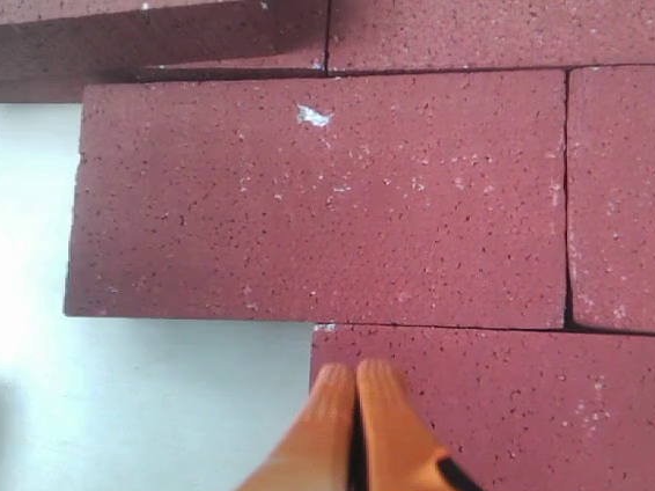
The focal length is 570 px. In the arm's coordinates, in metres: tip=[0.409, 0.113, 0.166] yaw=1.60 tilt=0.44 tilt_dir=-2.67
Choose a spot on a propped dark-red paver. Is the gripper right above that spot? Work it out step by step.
Propped dark-red paver: pixel (601, 434)
Where the gripper would land: (415, 338)
Gap right in the picture ≈ 0.077 m
Gap up in the picture ≈ -0.037 m
Picture right, in the arm's axes = (cos(yaw), sin(yaw)) = (cos(1.60), sin(1.60)) = (-0.029, 1.000)
Picture up, in the arm's axes = (-sin(yaw), cos(yaw)) = (-1.000, -0.029)
Move = gap right × picture right + gap up × picture up = 0.077 × (-0.029, 1.000) + (-0.037) × (-1.000, -0.029) = (0.035, 0.078) m
New position = tip + move = (0.409, 0.113) + (0.035, 0.078) = (0.444, 0.191) m
Distance to move = √(0.035² + 0.078²) = 0.085 m
Lined up (within 0.02 m)? 0.085 ≥ 0.02, so no
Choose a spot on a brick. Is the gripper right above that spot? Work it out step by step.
Brick: pixel (649, 127)
Where the gripper would land: (415, 338)
Gap right in the picture ≈ 0.099 m
Gap up in the picture ≈ 0.094 m
Picture right, in the arm's axes = (cos(yaw), sin(yaw)) = (cos(1.60), sin(1.60)) = (-0.029, 1.000)
Picture up, in the arm's axes = (-sin(yaw), cos(yaw)) = (-1.000, -0.029)
Move = gap right × picture right + gap up × picture up = 0.099 × (-0.029, 1.000) + 0.094 × (-1.000, -0.029) = (-0.097, 0.096) m
New position = tip + move = (0.409, 0.113) + (-0.097, 0.096) = (0.312, 0.209) m
Distance to move = √((-0.097)² + 0.096²) = 0.136 m
Lined up (within 0.02 m)? 0.136 ≥ 0.02, so no
